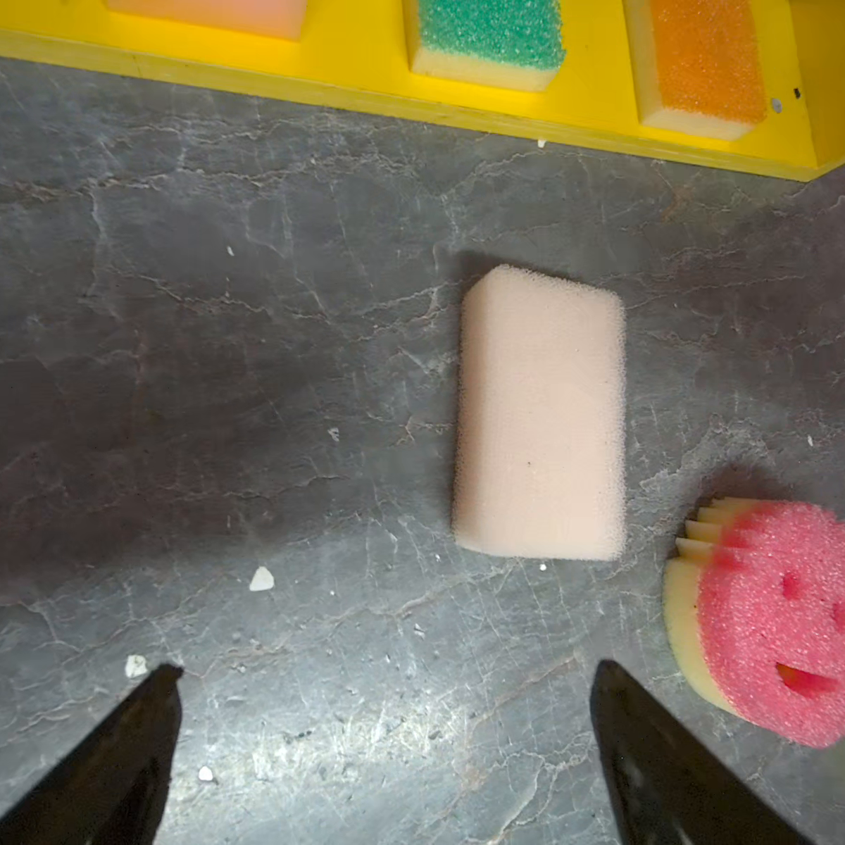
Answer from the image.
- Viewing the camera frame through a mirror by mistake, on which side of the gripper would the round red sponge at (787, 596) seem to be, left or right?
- left
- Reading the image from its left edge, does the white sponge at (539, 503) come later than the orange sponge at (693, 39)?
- no
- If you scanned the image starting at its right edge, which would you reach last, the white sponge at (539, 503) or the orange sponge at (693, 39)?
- the white sponge
